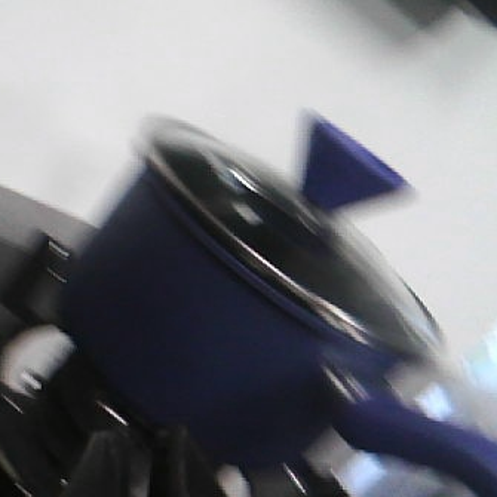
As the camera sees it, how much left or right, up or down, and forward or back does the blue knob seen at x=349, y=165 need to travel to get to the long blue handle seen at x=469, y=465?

1.3 cm right, 10.5 cm down, 8.2 cm back.

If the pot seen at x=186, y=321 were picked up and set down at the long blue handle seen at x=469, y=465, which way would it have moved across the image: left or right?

Right.

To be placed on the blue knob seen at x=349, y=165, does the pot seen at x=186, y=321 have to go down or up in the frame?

Up.

